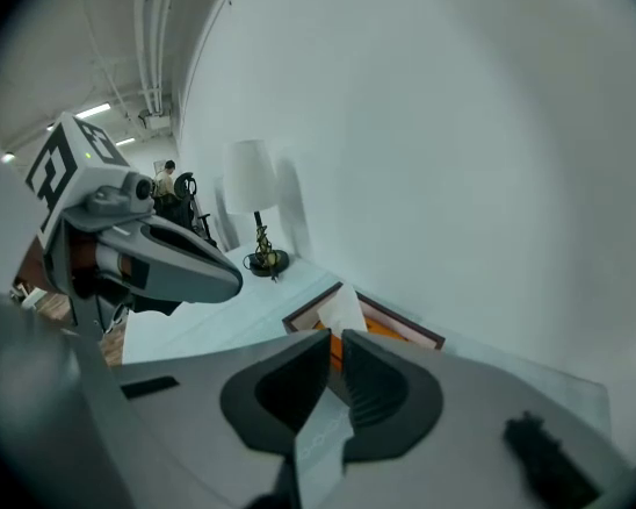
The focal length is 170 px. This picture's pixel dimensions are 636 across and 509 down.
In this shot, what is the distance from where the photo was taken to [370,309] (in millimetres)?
275

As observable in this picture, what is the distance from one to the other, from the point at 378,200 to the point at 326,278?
0.265 metres

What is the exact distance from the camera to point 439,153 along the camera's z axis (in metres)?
0.197

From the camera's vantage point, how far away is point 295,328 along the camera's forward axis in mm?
250

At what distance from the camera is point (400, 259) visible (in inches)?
12.68

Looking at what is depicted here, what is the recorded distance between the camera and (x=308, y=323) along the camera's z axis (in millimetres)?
273

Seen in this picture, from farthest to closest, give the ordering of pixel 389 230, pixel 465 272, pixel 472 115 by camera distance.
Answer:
pixel 389 230
pixel 465 272
pixel 472 115

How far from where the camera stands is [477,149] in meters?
0.155

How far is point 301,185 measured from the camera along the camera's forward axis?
0.458 m

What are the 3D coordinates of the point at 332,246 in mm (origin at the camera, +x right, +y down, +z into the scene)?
(38, -20, 463)

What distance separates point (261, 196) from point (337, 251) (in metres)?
0.237

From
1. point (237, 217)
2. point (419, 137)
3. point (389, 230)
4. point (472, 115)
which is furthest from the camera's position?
point (237, 217)

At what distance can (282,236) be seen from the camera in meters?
0.652

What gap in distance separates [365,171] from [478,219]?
0.213 m

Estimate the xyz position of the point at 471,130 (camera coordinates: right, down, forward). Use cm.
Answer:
(20.3, -16.4, 15.0)

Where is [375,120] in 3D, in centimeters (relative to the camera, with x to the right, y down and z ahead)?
(9.6, -23.1, 24.3)

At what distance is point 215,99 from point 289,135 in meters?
0.836

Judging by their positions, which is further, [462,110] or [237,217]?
[237,217]

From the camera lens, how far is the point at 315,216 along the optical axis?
46.7 centimetres

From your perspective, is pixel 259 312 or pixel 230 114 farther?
pixel 230 114

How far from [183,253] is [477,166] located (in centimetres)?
33.4

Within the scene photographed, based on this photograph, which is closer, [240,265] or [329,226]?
[329,226]

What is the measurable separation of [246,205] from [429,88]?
1.423ft
